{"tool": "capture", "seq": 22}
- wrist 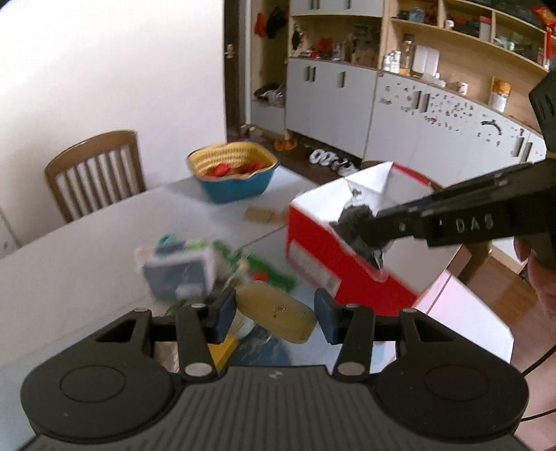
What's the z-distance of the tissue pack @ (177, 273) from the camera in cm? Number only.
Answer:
31.9
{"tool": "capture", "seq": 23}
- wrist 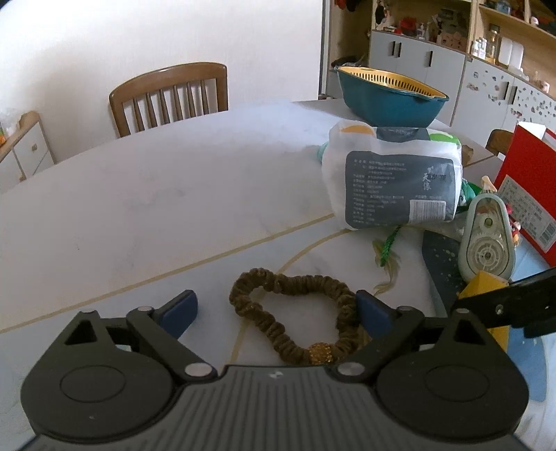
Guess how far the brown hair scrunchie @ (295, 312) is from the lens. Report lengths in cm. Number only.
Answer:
15.7
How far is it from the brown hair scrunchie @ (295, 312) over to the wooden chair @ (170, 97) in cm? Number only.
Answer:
100.7
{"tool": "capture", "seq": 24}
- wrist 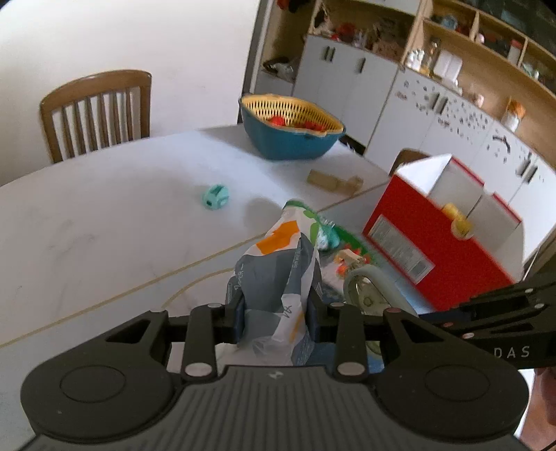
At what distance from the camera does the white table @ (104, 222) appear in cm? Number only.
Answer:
27.5
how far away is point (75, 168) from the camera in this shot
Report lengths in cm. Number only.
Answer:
32.7
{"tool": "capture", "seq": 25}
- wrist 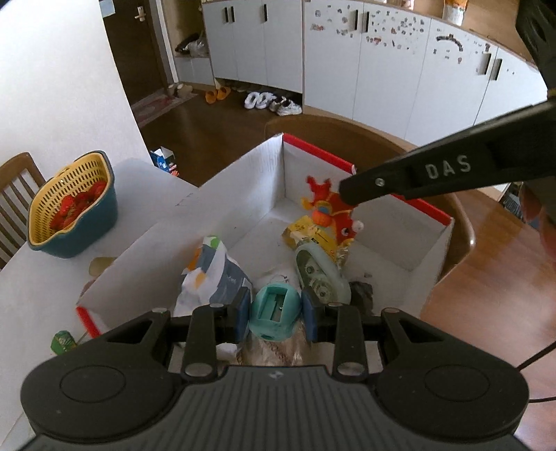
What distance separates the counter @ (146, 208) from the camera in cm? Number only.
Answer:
37.9
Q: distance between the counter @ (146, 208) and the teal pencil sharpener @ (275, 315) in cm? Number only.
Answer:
33.5
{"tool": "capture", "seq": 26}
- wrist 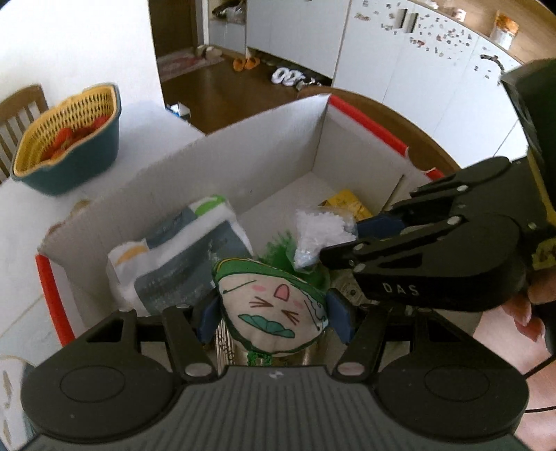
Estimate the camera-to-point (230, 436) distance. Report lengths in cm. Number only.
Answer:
3.9
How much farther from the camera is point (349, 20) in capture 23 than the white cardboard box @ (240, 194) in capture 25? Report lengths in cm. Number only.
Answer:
186.5
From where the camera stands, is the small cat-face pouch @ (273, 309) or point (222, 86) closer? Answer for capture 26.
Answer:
small cat-face pouch @ (273, 309)
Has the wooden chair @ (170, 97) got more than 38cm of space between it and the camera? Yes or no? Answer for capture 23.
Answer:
Yes
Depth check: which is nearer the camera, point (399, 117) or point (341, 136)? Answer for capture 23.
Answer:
point (341, 136)
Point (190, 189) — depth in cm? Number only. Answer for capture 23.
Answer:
24.7
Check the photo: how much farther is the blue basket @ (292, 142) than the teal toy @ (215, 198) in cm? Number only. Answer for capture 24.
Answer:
7.9
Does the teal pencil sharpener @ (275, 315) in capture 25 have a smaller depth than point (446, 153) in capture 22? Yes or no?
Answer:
Yes
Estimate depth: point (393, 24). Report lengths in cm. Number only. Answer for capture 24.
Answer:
160.8
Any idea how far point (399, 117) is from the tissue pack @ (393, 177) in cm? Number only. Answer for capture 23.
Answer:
23.6
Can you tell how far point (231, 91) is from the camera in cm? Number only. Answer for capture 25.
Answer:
227.9
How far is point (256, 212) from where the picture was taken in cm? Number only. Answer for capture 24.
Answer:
34.7
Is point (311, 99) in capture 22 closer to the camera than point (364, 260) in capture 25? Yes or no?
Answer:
No
